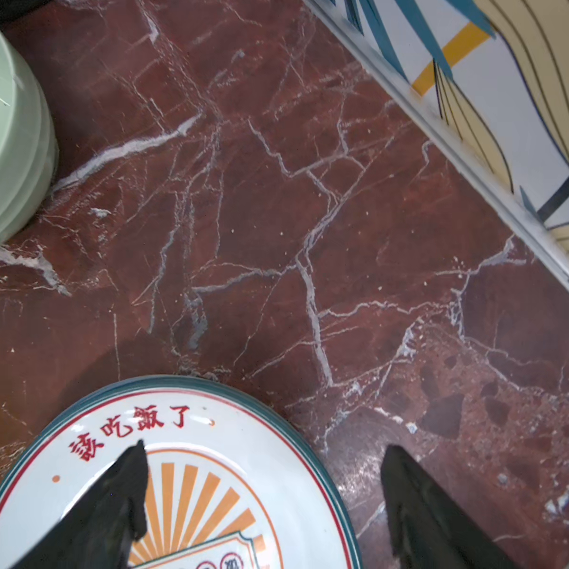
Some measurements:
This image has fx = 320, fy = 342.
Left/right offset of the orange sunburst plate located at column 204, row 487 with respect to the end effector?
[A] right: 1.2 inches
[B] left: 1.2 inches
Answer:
[B] left: 1.2 inches
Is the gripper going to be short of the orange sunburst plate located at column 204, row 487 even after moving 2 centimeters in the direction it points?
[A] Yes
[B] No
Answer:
[A] Yes
